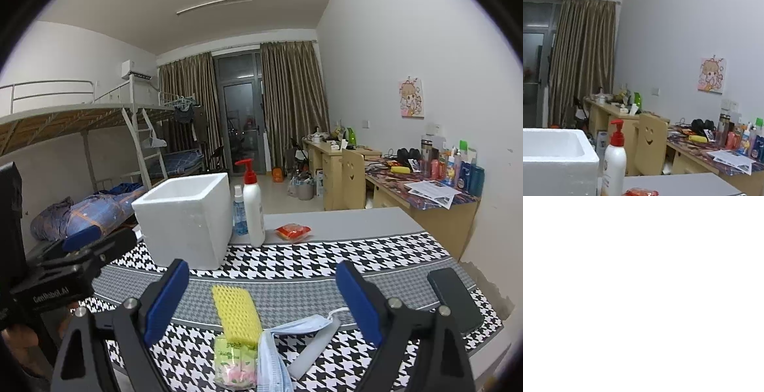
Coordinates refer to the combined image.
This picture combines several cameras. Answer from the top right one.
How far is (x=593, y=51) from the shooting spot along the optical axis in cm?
385.2

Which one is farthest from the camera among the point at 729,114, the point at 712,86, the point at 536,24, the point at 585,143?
the point at 536,24

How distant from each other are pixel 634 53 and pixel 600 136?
4.739 ft

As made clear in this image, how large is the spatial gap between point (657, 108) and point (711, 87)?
0.897 m

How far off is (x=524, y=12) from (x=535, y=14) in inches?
8.74

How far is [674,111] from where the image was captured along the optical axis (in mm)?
2155

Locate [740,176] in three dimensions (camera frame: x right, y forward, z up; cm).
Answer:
(48.4, 85.4, -34.5)

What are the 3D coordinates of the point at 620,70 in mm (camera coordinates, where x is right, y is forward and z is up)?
(-411, 3719, 524)

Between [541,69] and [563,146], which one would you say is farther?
[541,69]

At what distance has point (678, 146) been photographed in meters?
1.096

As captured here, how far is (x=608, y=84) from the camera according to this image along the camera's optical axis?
4.018 meters

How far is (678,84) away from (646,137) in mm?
941

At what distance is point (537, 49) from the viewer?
3.520 meters

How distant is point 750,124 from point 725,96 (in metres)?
0.357

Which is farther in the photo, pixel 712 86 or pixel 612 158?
pixel 712 86

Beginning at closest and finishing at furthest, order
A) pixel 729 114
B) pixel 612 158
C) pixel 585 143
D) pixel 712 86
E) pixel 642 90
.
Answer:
pixel 585 143 → pixel 612 158 → pixel 729 114 → pixel 712 86 → pixel 642 90

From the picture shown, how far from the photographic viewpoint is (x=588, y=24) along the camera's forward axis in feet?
12.316

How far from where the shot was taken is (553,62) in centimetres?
351.5

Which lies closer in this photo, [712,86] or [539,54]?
[712,86]

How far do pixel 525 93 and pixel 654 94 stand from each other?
254.8cm

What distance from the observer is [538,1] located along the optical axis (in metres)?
3.377

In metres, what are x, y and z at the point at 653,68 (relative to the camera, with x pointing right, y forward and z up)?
(0.131, 2.668, 0.386)

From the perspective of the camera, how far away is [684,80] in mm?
2068
